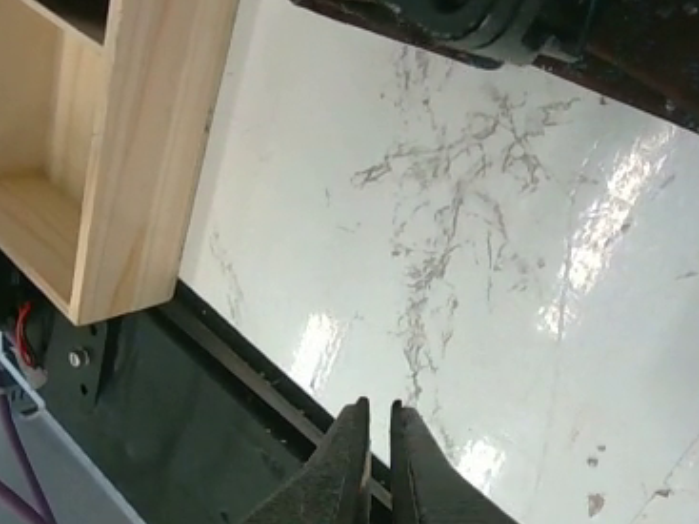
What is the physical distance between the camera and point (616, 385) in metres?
0.214

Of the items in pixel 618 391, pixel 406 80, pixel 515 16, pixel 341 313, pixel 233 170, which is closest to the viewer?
pixel 515 16

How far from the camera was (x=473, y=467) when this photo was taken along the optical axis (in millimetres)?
254

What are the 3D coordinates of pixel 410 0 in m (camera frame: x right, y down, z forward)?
(0.007, -0.030, 0.087)

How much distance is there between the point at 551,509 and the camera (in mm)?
236

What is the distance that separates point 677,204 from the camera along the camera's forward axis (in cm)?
19.4

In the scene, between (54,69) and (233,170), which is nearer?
(233,170)

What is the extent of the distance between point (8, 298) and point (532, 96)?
1.045 ft

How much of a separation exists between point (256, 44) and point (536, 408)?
167 millimetres

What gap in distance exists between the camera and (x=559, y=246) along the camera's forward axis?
21.9cm

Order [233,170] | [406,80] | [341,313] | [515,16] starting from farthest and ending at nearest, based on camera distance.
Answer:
1. [233,170]
2. [341,313]
3. [406,80]
4. [515,16]

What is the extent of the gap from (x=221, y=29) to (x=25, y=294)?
21.4cm

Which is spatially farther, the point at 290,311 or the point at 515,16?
the point at 290,311

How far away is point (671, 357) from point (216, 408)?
210mm

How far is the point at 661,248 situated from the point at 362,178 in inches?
4.17

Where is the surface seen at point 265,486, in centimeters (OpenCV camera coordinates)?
(-3.7, 10.0, 32.7)

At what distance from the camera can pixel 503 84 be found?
22.1 cm

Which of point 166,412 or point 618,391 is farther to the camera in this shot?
point 166,412

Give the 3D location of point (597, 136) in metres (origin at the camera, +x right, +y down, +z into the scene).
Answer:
(0.069, -0.035, 0.205)

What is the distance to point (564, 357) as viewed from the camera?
0.223 m

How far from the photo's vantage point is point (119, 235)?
30.7 centimetres

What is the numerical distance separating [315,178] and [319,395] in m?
0.087

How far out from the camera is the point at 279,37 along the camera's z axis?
0.909 feet
